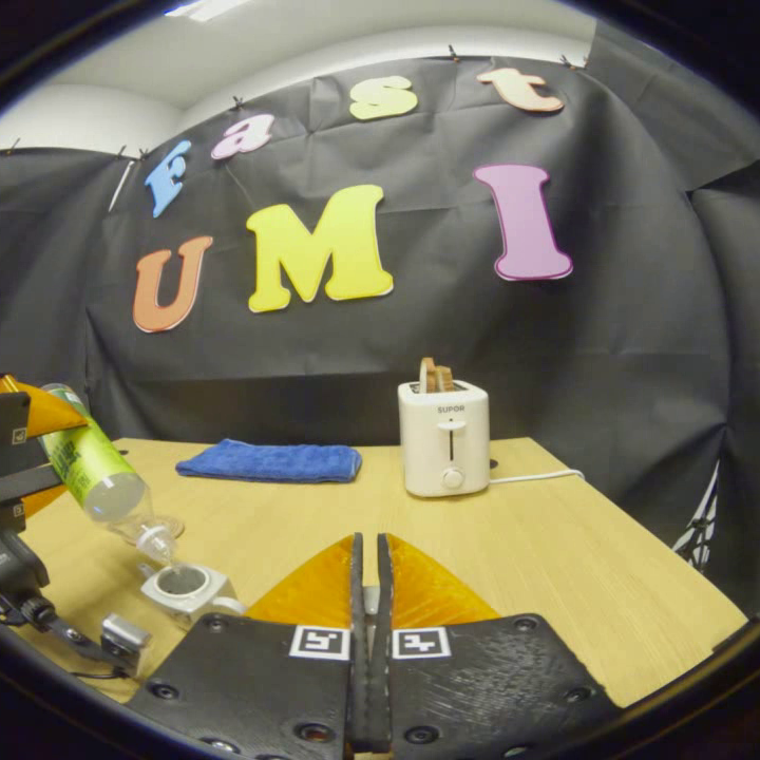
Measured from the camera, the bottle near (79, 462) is 19 centimeters away.
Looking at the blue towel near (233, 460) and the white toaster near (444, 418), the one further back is the blue towel.
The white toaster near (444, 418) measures 13 centimeters across.
